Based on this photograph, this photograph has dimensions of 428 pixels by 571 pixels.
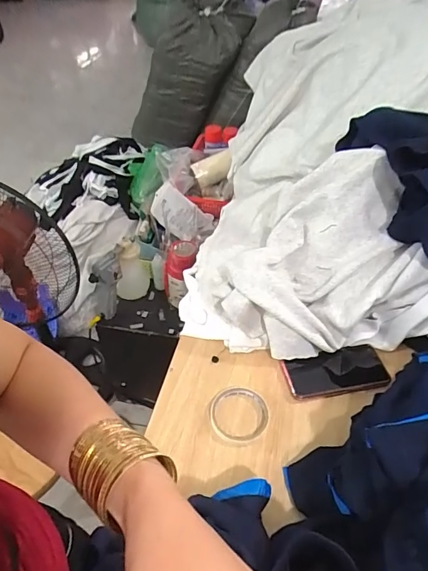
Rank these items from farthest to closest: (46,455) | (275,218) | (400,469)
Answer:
(275,218), (400,469), (46,455)

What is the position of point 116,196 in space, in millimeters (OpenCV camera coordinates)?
(-391, -358, 1650)

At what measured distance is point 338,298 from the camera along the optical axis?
66.5 centimetres

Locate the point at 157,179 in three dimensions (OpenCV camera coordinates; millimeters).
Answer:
(-210, -391, 1524)

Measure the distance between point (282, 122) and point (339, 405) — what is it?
63.8cm

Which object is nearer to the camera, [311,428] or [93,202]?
[311,428]

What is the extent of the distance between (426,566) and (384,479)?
10.0 centimetres

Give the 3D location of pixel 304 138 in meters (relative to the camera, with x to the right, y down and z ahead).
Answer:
(0.201, -0.327, 0.915)

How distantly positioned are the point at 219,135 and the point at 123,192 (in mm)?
440

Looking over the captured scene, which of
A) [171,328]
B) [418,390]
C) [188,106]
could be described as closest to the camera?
[418,390]

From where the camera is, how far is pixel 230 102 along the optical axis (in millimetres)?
2455

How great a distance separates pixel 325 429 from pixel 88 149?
64.56 inches

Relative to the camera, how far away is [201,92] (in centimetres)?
234.9

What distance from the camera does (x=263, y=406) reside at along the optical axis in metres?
0.62

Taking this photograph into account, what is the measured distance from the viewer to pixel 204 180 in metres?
1.42

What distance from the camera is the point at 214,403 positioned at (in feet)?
2.07

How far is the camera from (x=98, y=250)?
1751mm

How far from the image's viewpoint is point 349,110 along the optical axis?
841 millimetres

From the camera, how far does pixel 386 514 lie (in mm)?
402

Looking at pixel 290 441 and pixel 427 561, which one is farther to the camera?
pixel 290 441

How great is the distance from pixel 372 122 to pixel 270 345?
422 millimetres

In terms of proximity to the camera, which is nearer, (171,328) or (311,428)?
(311,428)

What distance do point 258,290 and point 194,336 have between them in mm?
164
